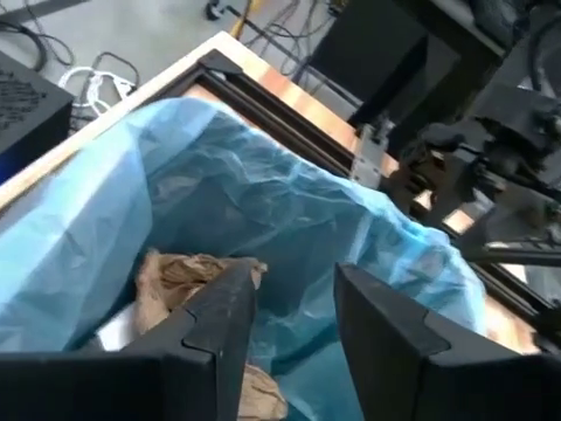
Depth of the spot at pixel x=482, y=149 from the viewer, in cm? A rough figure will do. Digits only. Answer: 35
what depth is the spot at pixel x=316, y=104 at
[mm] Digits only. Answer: 732
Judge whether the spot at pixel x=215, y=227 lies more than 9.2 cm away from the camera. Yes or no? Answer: yes
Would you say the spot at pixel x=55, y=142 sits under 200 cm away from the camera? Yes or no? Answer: yes
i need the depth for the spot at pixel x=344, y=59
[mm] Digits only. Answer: 2389
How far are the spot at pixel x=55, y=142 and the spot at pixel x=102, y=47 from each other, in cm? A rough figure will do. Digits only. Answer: 126
